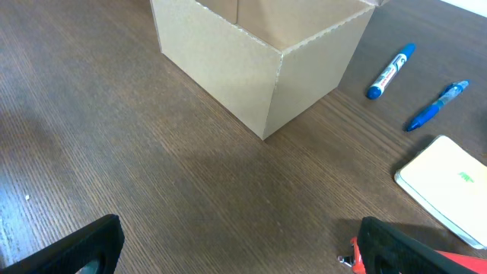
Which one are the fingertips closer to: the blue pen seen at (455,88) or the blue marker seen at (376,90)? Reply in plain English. Between the blue pen seen at (455,88) and the blue marker seen at (376,90), the closer to the fingers is the blue marker.
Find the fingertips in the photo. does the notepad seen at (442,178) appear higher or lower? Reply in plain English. The notepad seen at (442,178) is higher in the photo.
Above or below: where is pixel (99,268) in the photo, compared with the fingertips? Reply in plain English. In the photo, pixel (99,268) is below the fingertips.
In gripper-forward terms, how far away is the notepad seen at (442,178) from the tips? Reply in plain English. For the fingertips to be even with the notepad seen at (442,178), the arm must advance 117 millimetres.
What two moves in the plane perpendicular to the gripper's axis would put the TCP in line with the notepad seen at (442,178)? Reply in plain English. Aligning the claw with the notepad seen at (442,178) in the gripper frame takes 183 millimetres to the right and 56 millimetres down.
